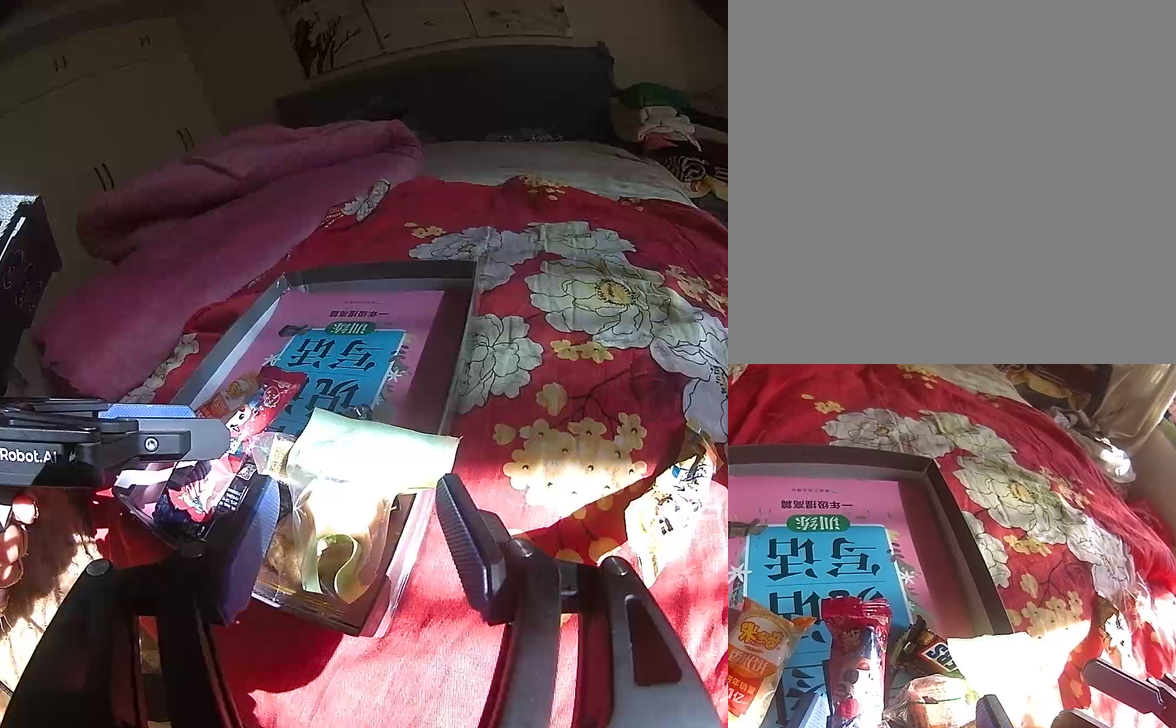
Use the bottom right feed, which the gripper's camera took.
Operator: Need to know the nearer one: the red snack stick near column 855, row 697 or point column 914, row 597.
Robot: The red snack stick near column 855, row 697
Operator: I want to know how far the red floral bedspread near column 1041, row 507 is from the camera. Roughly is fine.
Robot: 0.40 m
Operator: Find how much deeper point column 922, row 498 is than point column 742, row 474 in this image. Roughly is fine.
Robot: 0.07 m
